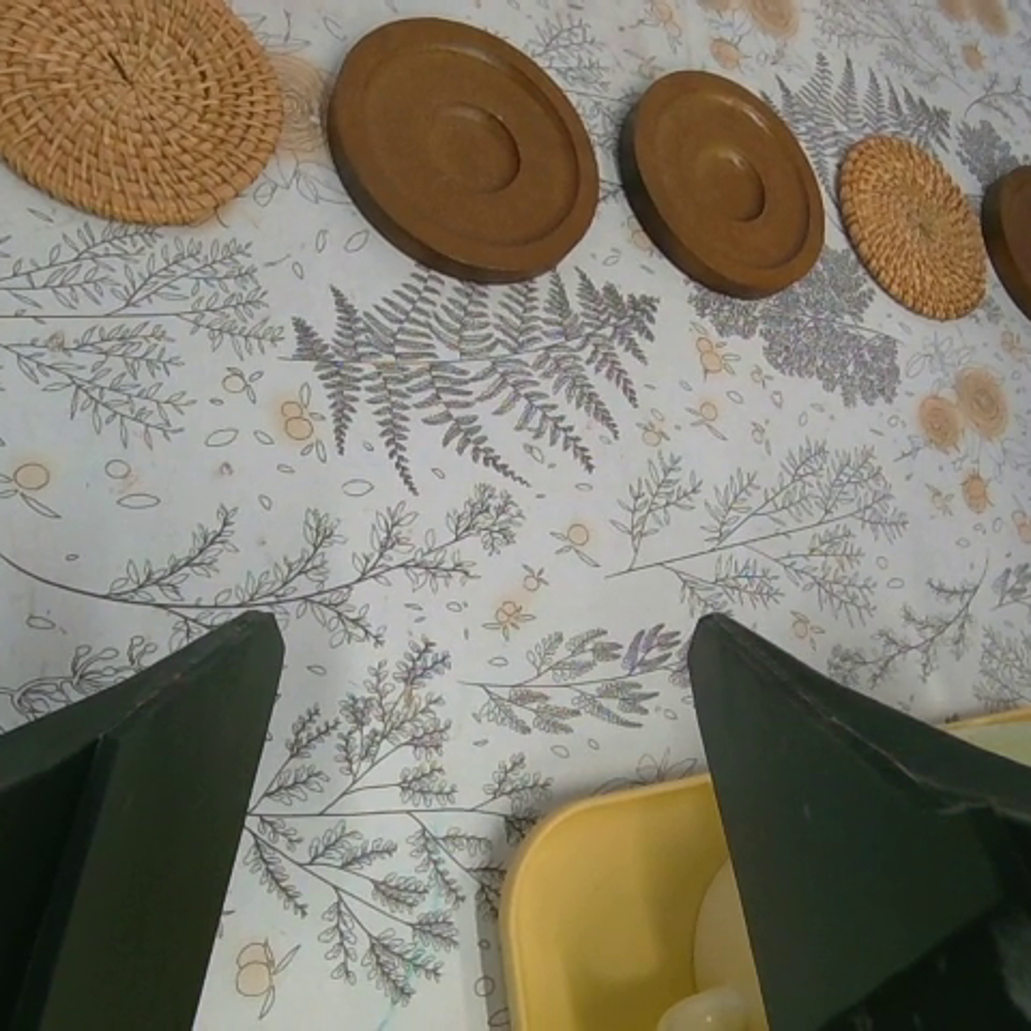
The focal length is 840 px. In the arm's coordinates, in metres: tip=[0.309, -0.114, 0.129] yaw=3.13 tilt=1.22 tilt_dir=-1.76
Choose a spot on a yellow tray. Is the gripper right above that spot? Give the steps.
Yellow tray: at (611, 875)
Where the gripper would land: (320, 697)
Error right in the picture ≈ 0.099 m
Error up in the picture ≈ -0.054 m
Picture right, in the arm's axes = (cos(yaw), sin(yaw)) = (cos(3.13), sin(3.13)) = (-1.000, 0.012)
Picture up, in the arm's axes = (-sin(yaw), cos(yaw)) = (-0.012, -1.000)
Move = error right × picture right + error up × picture up = 0.099 × (-1.000, 0.012) + (-0.054) × (-0.012, -1.000) = (-0.098, 0.055) m
Target = tip + move = (0.309, -0.114) + (-0.098, 0.055) = (0.211, -0.059) m
Distance to move = √((-0.098)² + 0.055²) = 0.112 m
Lined up (within 0.02 m)? 0.112 ≥ 0.02, so no
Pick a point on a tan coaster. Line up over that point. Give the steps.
Tan coaster: at (911, 220)
Where the gripper would land: (320, 697)
Error right in the picture ≈ 0.292 m
Error up in the picture ≈ 0.258 m
Picture right, in the arm's axes = (cos(yaw), sin(yaw)) = (cos(3.13), sin(3.13)) = (-1.000, 0.012)
Picture up, in the arm's axes = (-sin(yaw), cos(yaw)) = (-0.012, -1.000)
Move = error right × picture right + error up × picture up = 0.292 × (-1.000, 0.012) + 0.258 × (-0.012, -1.000) = (-0.295, -0.254) m
Target = tip + move = (0.309, -0.114) + (-0.295, -0.254) = (0.014, -0.368) m
Distance to move = √((-0.295)² + (-0.254)²) = 0.389 m
Already lined up (within 0.02 m)? 0.389 ≥ 0.02, so no
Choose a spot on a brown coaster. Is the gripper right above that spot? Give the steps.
Brown coaster: at (462, 151)
Where the gripper would land: (320, 697)
Error right in the picture ≈ 0.039 m
Error up in the picture ≈ 0.207 m
Picture right, in the arm's axes = (cos(yaw), sin(yaw)) = (cos(3.13), sin(3.13)) = (-1.000, 0.012)
Picture up, in the arm's axes = (-sin(yaw), cos(yaw)) = (-0.012, -1.000)
Move = error right × picture right + error up × picture up = 0.039 × (-1.000, 0.012) + 0.207 × (-0.012, -1.000) = (-0.041, -0.207) m
Target = tip + move = (0.309, -0.114) + (-0.041, -0.207) = (0.268, -0.321) m
Distance to move = √((-0.041)² + (-0.207)²) = 0.211 m
Lined up (within 0.02 m)? 0.211 ≥ 0.02, so no
